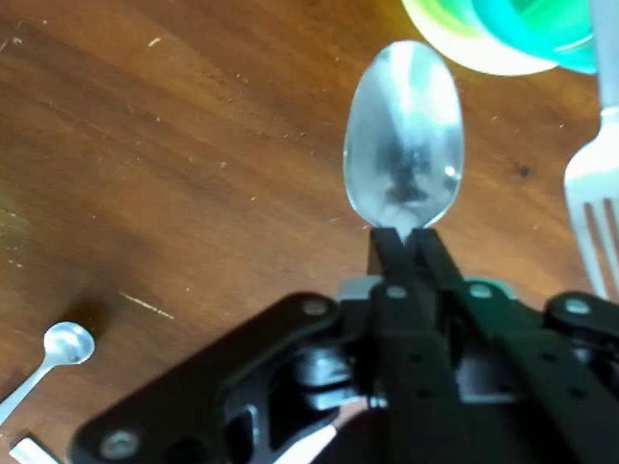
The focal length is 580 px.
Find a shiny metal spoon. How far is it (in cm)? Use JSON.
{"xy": [405, 136], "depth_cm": 16.5}
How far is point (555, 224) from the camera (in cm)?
35.6
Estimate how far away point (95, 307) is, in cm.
37.1
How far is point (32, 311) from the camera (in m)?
0.37
